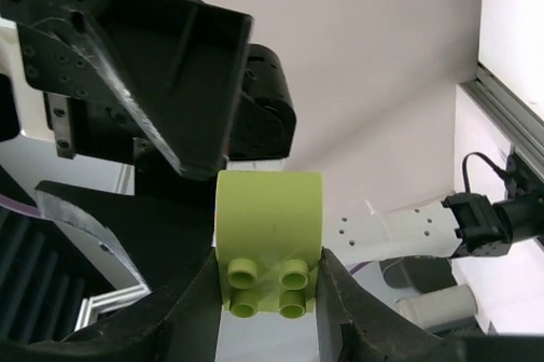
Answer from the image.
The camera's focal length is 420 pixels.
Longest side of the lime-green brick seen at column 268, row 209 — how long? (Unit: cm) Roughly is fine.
It measures roughly 5cm.
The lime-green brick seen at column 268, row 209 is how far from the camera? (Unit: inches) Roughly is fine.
Estimated at 5in.
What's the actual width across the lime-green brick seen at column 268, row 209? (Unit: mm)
Around 30mm, I'd say.
